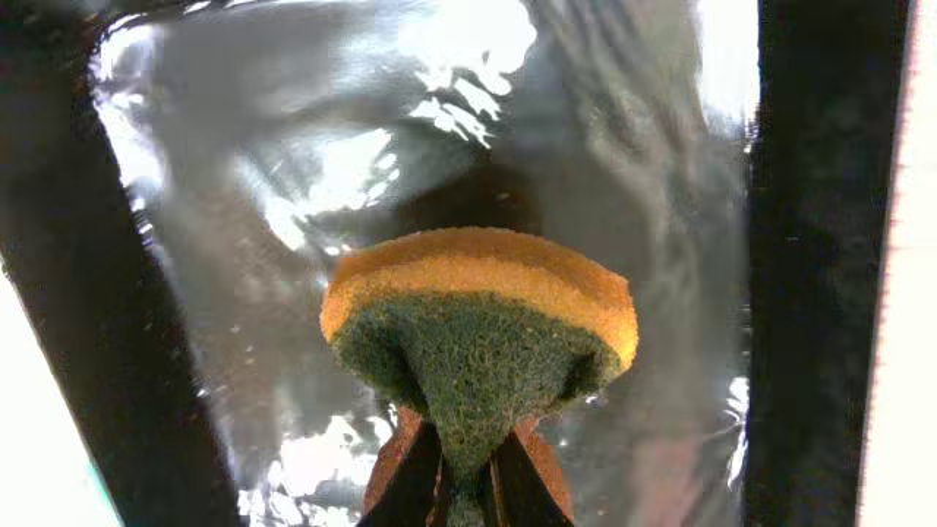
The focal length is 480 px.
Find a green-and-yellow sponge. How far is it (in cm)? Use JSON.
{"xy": [479, 321], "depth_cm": 7.7}
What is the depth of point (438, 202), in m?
0.135
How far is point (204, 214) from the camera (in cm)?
13.3
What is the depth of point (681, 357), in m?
0.151
